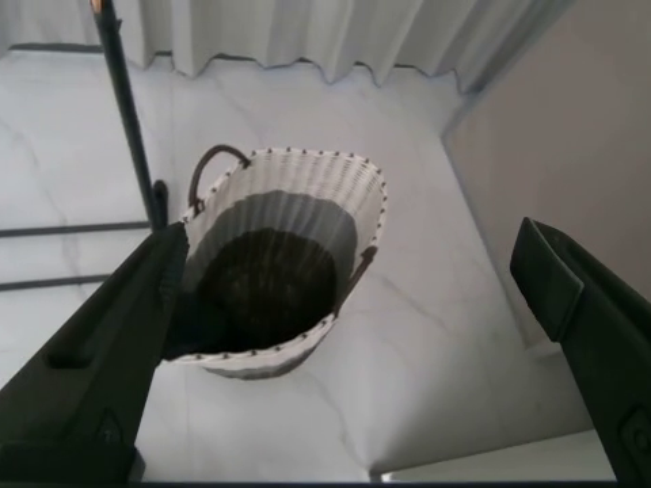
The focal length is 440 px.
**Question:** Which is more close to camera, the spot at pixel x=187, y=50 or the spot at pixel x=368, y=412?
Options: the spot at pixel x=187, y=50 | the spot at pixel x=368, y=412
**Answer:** the spot at pixel x=368, y=412

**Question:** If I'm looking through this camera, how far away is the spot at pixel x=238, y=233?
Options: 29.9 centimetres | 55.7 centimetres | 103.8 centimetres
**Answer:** 103.8 centimetres

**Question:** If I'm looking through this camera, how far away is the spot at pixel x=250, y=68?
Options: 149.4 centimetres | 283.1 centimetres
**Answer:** 149.4 centimetres

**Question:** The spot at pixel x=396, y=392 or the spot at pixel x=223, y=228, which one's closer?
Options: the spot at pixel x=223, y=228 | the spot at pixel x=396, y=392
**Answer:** the spot at pixel x=223, y=228

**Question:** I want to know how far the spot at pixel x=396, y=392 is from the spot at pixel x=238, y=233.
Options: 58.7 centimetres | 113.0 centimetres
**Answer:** 58.7 centimetres

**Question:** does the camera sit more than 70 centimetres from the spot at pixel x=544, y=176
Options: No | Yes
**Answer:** Yes

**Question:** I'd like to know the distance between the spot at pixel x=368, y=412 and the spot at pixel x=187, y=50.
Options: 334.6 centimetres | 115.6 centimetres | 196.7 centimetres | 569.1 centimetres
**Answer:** 115.6 centimetres

